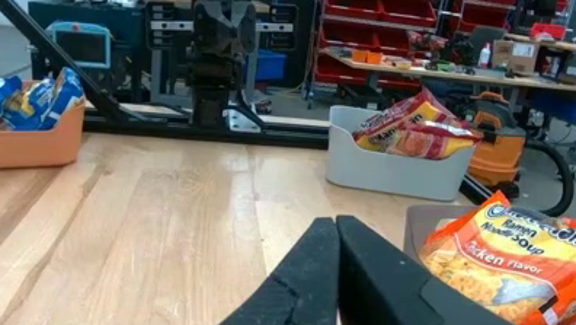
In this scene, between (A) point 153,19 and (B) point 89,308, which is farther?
(A) point 153,19

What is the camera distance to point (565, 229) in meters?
0.333

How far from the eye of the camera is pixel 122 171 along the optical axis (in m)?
0.596

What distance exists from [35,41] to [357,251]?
71.3cm

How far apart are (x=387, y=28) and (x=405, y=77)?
1.467m

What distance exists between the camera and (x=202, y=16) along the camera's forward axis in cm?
53.8

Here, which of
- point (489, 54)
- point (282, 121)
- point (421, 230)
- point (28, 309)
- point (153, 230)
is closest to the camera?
point (28, 309)

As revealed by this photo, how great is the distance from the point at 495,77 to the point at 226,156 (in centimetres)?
299.1

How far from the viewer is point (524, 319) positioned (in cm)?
29.2

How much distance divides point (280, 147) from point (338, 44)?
3.931 meters

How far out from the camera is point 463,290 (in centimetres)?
32.7

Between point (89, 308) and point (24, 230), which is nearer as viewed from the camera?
point (89, 308)

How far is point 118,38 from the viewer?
2.611 metres

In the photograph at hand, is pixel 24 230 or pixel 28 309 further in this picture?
pixel 24 230

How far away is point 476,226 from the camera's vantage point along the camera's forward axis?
377 millimetres

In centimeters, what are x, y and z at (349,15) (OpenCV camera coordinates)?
(58.6, -139.9, 445.4)

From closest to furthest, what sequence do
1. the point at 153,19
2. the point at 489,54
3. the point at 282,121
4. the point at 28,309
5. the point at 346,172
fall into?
the point at 28,309, the point at 153,19, the point at 346,172, the point at 282,121, the point at 489,54

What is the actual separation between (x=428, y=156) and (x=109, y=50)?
2.402m

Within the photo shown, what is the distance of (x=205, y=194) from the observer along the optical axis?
1.846ft

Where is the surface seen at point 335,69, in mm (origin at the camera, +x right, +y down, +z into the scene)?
(407, -807, 4070)

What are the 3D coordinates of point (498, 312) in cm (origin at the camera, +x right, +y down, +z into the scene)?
(13.4, 9.5, 30.0)

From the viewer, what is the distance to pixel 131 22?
2.567m

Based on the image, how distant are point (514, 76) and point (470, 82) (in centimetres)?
44.2
